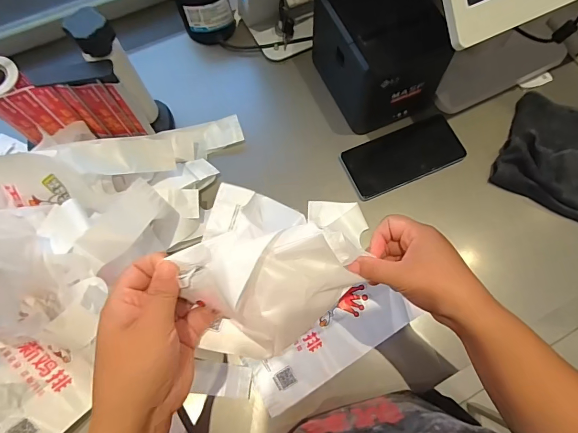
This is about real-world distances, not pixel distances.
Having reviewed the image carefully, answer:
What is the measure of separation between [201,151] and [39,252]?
0.22m

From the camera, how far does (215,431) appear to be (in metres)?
0.41

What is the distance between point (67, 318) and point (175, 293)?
0.13m

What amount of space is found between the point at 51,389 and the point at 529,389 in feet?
1.45

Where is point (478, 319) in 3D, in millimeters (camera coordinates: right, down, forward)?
(149, 81, 281)

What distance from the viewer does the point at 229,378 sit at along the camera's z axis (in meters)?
0.42

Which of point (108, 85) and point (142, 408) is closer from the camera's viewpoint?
point (142, 408)

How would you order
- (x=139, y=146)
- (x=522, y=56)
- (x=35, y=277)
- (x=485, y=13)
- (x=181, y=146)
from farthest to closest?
(x=522, y=56) → (x=181, y=146) → (x=139, y=146) → (x=35, y=277) → (x=485, y=13)

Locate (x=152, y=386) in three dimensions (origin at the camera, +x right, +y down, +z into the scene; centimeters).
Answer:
(-8.6, 10.9, 24.3)

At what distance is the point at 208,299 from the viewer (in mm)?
279

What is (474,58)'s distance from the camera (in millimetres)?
522

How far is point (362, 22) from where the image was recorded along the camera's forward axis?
42.7 centimetres

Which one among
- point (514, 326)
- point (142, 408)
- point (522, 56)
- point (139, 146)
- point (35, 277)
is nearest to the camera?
point (142, 408)

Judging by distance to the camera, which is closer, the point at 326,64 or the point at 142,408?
the point at 142,408

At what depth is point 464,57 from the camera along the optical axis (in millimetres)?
520

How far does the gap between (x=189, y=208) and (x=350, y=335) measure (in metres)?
0.24

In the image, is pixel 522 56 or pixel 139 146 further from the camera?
pixel 522 56

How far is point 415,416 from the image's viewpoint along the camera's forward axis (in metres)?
0.30

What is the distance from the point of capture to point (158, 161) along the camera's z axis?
43.2 centimetres

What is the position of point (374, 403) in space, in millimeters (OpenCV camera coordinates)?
(83, 181, 351)

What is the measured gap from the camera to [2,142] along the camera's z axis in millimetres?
525

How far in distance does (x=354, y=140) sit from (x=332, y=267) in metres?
0.27

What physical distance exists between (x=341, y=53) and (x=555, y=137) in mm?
329
